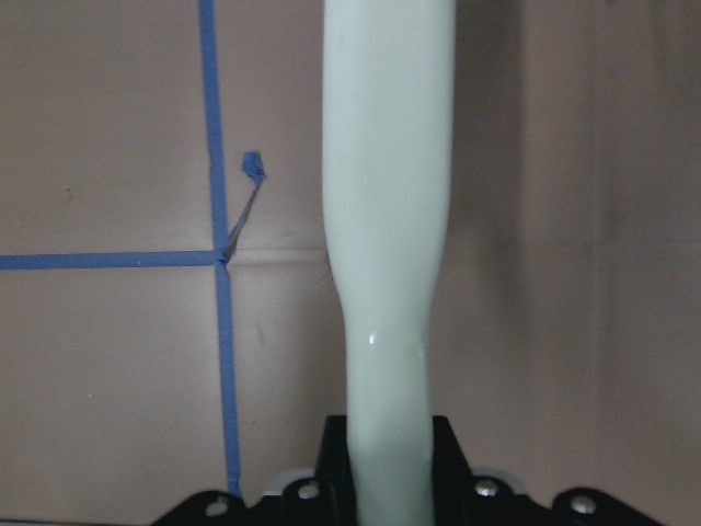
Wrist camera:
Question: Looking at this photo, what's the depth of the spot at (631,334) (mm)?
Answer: 320 millimetres.

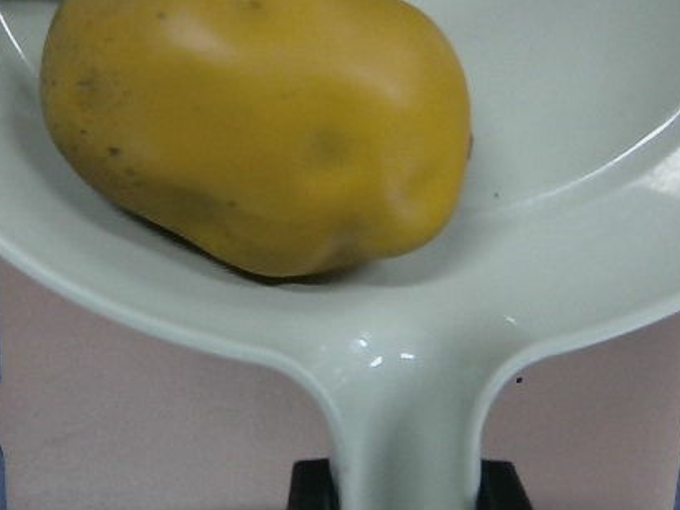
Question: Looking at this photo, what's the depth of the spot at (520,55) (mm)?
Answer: 187 millimetres.

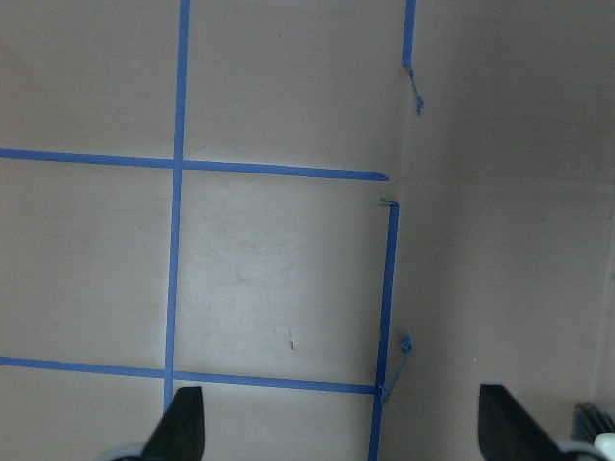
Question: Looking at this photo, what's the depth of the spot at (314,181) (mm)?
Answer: 497 millimetres.

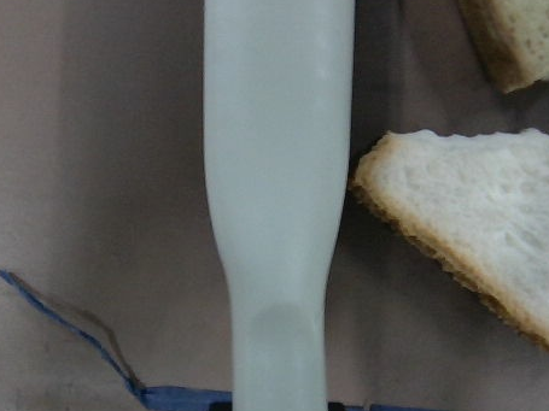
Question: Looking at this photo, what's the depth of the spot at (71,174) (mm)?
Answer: 197 millimetres.

